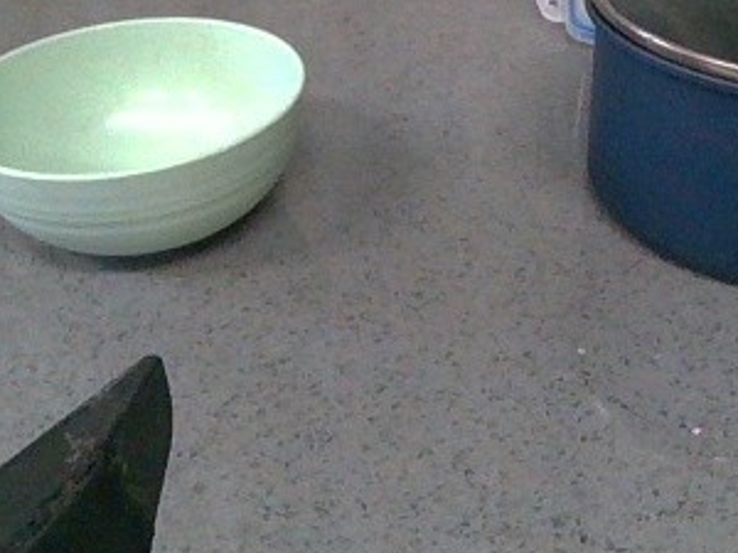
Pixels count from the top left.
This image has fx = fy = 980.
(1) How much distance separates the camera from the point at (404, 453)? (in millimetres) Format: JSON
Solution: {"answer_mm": 306}
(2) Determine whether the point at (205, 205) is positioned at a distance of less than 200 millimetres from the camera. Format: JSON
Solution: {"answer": false}
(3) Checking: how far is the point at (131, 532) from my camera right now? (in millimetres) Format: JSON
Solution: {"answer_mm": 96}
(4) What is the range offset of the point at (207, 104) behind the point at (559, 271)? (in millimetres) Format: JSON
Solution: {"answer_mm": 76}
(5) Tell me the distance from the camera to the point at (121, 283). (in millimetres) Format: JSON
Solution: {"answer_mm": 382}
